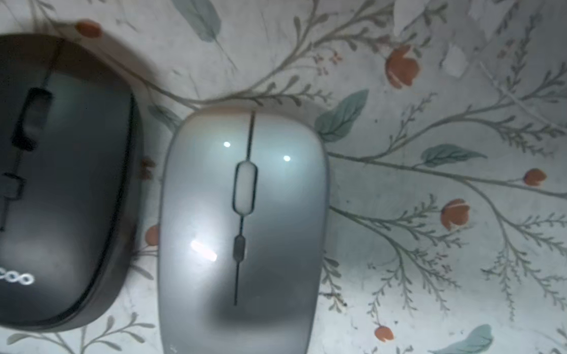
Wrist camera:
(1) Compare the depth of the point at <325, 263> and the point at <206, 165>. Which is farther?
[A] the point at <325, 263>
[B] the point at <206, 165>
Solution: [A]
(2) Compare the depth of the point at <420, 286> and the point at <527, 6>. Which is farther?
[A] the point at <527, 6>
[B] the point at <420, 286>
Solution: [B]
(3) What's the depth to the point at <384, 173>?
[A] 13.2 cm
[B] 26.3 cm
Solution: [A]
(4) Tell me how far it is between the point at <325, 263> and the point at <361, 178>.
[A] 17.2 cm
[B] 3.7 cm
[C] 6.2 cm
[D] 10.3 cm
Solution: [B]
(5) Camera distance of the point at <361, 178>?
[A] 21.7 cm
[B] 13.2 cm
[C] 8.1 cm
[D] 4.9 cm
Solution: [B]
